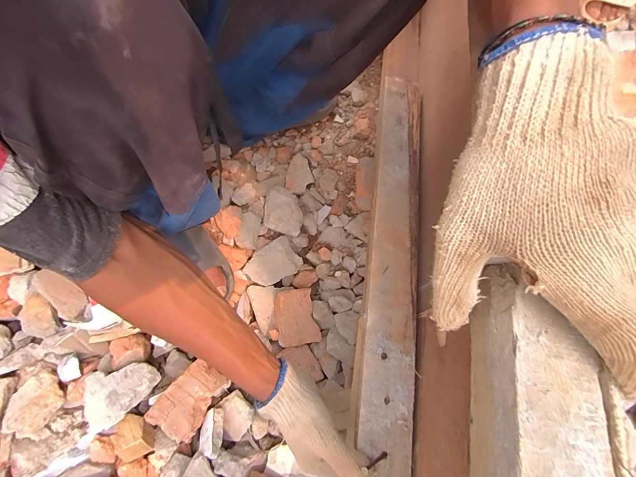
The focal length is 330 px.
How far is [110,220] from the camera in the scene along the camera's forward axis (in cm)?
26.0

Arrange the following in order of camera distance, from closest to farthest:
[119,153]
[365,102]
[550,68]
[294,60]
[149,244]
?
[550,68] → [119,153] → [149,244] → [294,60] → [365,102]

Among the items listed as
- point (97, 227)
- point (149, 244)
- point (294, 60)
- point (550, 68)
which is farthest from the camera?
point (294, 60)

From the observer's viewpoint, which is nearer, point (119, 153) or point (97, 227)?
point (119, 153)

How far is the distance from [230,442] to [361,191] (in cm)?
43.7

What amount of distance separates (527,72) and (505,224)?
69 mm

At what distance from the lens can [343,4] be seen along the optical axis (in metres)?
0.28

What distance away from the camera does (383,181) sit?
0.44 meters

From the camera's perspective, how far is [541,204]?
5.74 inches

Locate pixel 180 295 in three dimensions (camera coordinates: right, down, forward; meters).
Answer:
(-0.130, 0.054, 0.310)

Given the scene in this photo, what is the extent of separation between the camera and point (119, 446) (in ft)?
1.45

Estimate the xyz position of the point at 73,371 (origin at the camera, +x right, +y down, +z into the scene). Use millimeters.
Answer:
(-374, 203, 501)

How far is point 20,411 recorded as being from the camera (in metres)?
0.47

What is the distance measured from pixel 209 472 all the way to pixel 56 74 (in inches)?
19.23

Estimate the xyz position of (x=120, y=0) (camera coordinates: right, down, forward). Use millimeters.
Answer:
(-82, -99, 136)

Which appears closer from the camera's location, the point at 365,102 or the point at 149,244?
the point at 149,244

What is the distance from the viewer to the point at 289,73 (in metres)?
0.36

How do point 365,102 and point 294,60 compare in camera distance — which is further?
point 365,102

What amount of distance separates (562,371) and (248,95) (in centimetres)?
44.3

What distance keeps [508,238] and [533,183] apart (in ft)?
0.09

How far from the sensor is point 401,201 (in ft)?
1.42

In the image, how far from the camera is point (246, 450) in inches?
18.77
